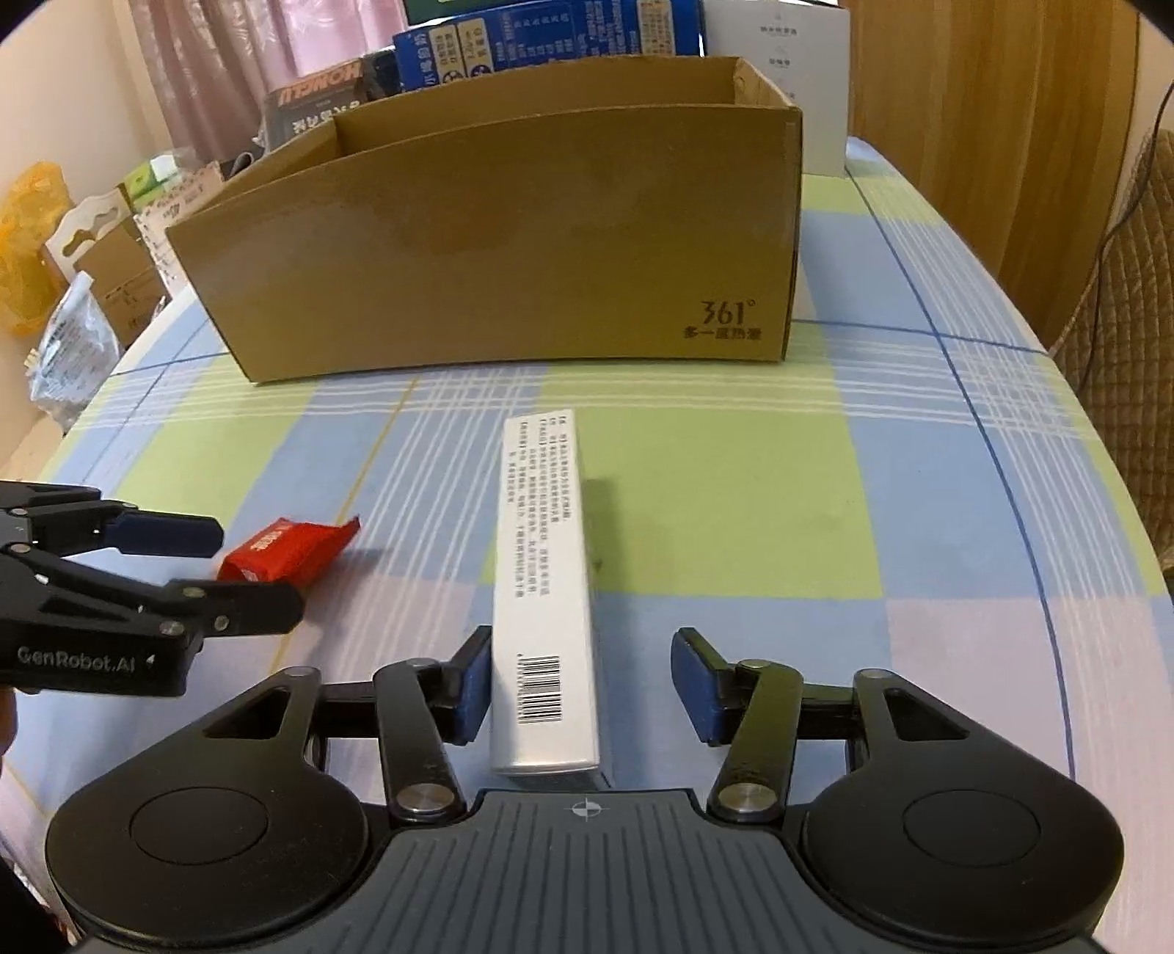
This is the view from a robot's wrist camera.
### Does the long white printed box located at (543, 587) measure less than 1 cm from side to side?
no

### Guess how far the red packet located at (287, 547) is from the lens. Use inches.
7.0 in

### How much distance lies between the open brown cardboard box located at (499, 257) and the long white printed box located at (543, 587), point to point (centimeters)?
15.9 cm

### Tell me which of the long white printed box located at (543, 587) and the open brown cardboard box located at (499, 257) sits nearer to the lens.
the long white printed box

